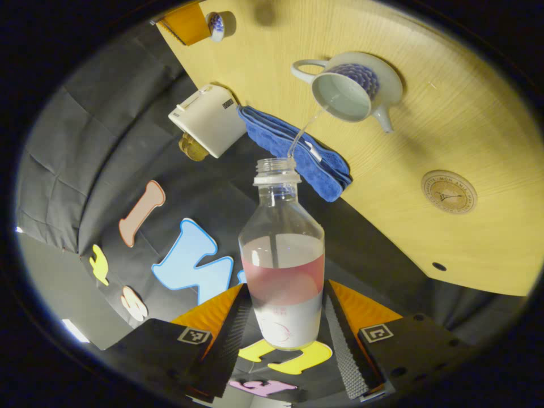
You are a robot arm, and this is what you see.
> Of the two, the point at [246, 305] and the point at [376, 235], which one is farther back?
The farther one is the point at [376, 235].
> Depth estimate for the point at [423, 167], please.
Estimated at 0.198 meters.
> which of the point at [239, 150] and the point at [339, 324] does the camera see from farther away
Probably the point at [239, 150].
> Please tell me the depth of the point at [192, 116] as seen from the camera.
About 0.361 meters from the camera.
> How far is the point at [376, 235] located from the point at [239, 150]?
0.501 meters
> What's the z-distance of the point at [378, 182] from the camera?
Maybe 0.333 meters.
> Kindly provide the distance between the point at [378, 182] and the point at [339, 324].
Somewhere around 0.346 meters.
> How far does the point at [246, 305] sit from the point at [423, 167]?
Straight line: 0.303 meters.
